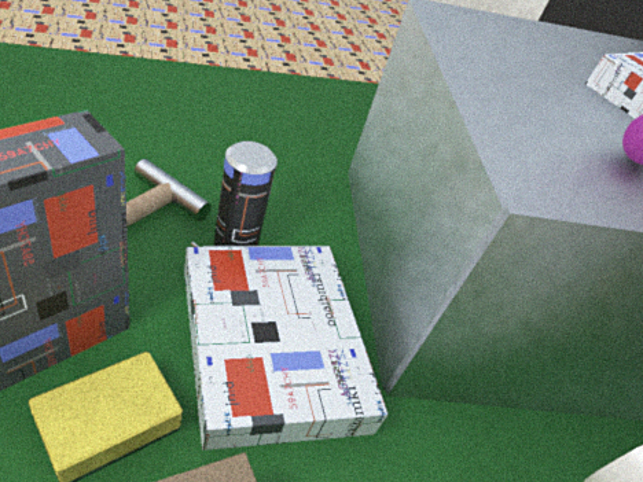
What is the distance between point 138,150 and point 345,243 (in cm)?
31.2

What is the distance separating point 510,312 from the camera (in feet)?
1.47

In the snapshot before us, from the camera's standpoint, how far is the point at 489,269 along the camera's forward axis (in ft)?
1.35

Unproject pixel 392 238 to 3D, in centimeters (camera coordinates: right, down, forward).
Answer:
(7.3, -0.1, 57.6)

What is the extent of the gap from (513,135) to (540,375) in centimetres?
22.9

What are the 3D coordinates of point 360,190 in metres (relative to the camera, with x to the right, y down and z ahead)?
(0.049, -0.065, 0.720)

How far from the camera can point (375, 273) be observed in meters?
0.61

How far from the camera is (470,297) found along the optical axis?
17.03 inches

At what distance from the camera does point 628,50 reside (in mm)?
672

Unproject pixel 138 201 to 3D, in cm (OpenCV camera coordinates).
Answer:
(-21.7, -4.6, 61.1)

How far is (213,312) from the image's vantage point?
504mm

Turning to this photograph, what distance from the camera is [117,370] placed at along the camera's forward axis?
0.44 m

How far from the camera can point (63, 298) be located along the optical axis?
1.371ft

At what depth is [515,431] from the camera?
54.3 centimetres
